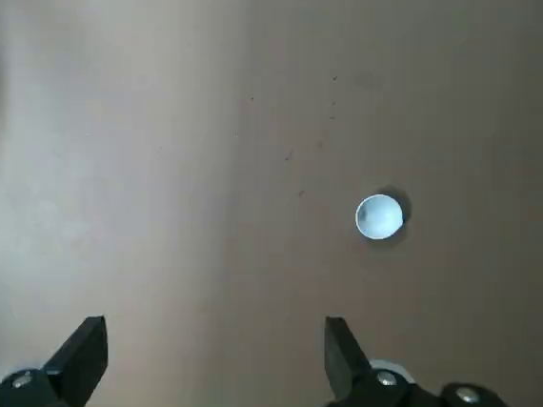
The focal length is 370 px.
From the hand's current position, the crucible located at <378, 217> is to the right.
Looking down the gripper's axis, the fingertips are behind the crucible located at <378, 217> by 389 millimeters.
